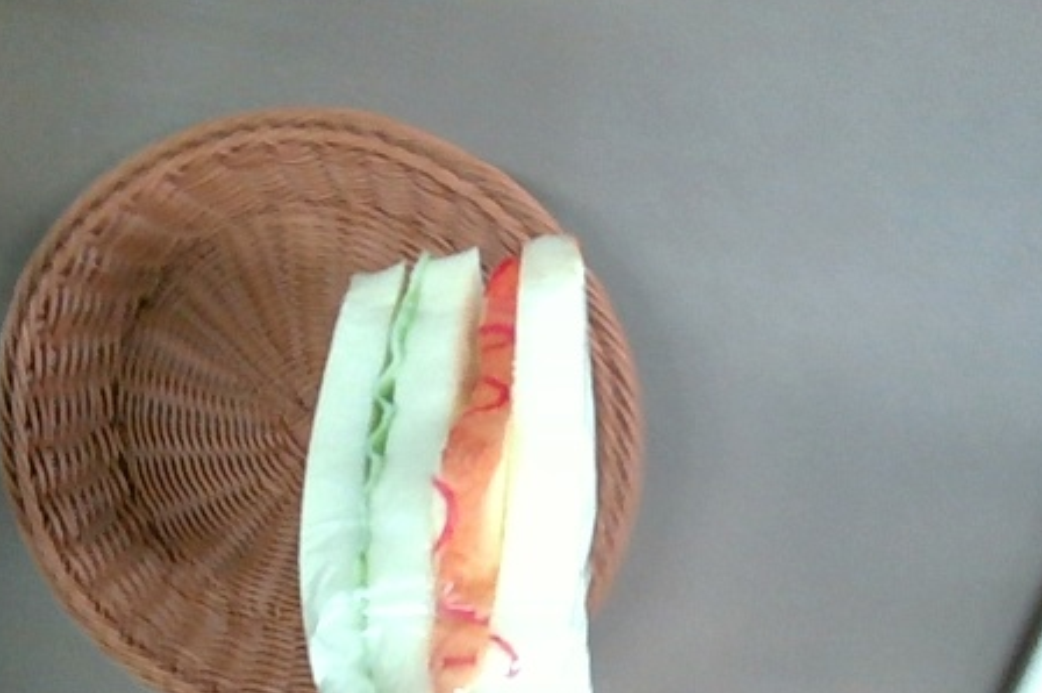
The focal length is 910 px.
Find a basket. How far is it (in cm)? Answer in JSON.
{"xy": [177, 301], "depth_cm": 43.0}
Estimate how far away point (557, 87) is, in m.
0.412
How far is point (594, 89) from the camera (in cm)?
41.2
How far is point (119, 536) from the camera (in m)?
0.449
